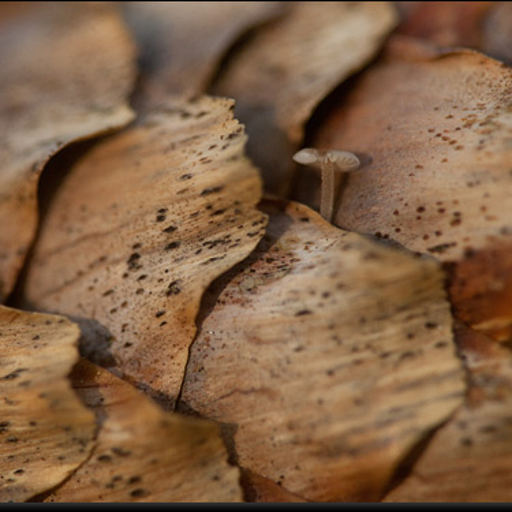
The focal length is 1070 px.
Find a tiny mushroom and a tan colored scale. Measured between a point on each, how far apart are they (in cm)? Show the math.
Tiny mushroom: at (328, 172), depth ≈ 5.3 cm
Tan colored scale: at (148, 239), depth ≈ 5.5 cm
Offset across the image ≈ 1.0 cm
Depth offset = 5.5 - 5.3 = 0.2 cm
Distance = sqrt(offset across the image^2 + depth offset^2) = sqrt(1.0^2 + 0.2^2) = 1.0 cm
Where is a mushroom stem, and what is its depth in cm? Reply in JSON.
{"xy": [326, 191], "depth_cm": 5.3}
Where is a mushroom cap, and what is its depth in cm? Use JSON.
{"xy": [328, 159], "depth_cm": 5.3}
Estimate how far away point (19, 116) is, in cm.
6.2
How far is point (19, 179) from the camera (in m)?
0.058
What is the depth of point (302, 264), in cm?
5.2
